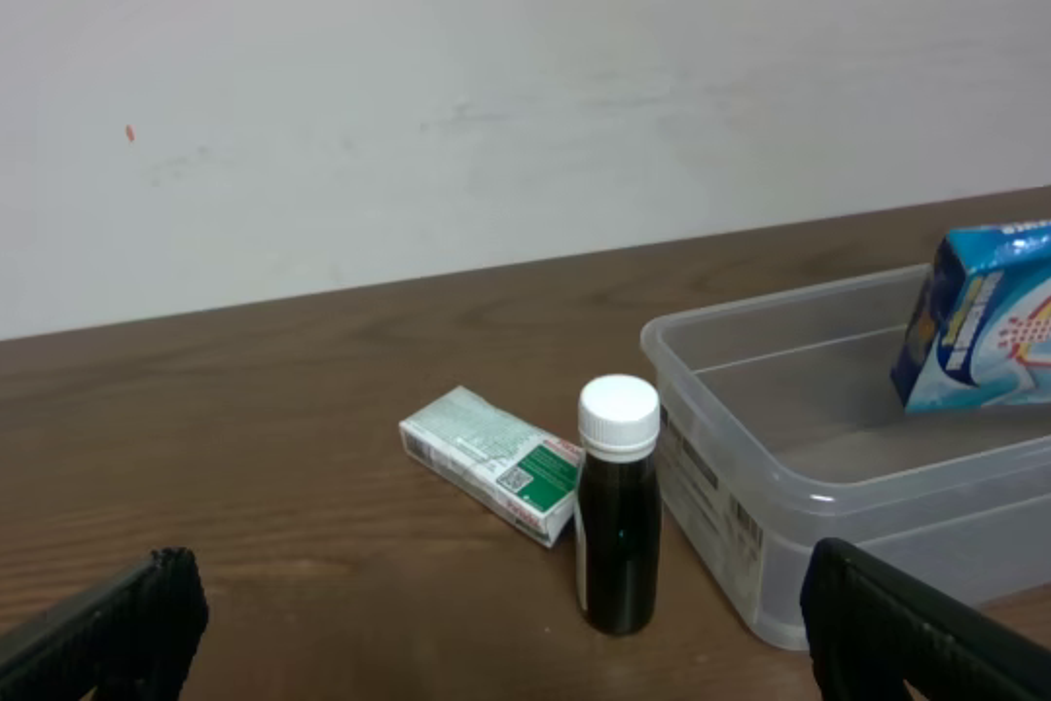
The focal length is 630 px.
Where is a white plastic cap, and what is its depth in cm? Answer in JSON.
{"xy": [619, 402], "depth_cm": 22.9}
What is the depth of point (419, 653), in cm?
27.3
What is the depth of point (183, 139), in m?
0.532
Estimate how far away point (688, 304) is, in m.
0.524
